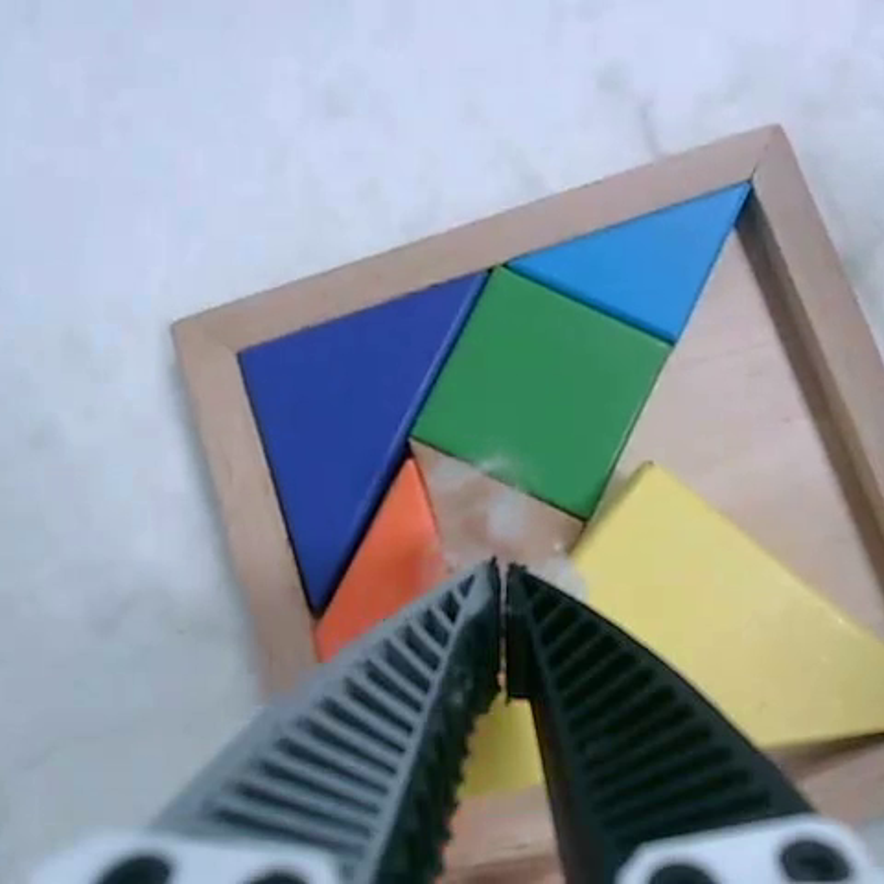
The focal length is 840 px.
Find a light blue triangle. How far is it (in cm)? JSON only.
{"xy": [641, 258], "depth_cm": 14.5}
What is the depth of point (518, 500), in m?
0.139
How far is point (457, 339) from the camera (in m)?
0.144
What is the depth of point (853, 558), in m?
0.143
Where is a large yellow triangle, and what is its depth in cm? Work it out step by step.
Position in the image: (748, 617)
Opposite edges: (600, 520), (873, 734)
Apparent span = √((873 − 600)² + (734 − 520)²) = 347 px
Actual span ≈ 5.4 cm
Depth = focal length × actual span ÷ apparent span = 840 × 5.4 ÷ 347 = 13.1 cm
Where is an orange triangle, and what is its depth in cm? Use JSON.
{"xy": [382, 577], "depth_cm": 13.8}
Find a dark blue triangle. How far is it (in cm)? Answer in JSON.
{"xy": [345, 395], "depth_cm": 14.3}
